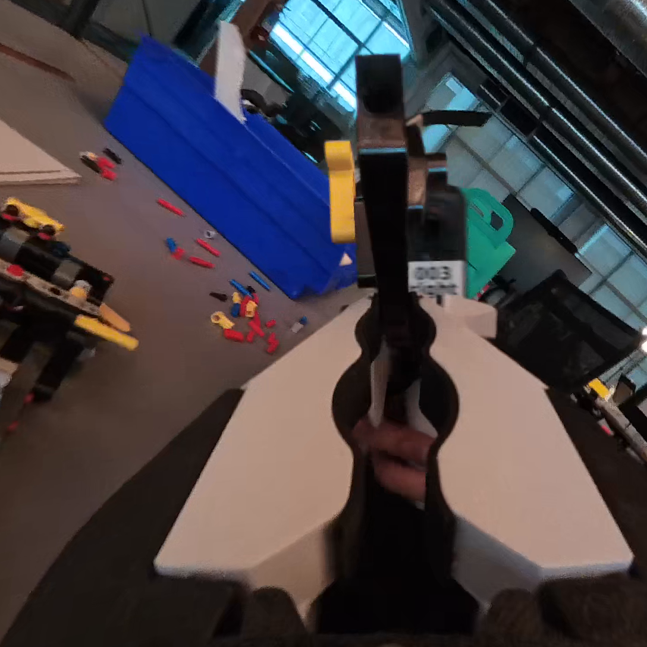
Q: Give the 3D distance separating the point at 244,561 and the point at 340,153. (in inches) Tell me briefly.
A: The 3D distance between the point at 244,561 and the point at 340,153 comes to 3.7 inches.
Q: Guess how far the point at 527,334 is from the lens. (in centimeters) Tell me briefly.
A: The point at 527,334 lies at roughly 133.8 centimeters from the camera.
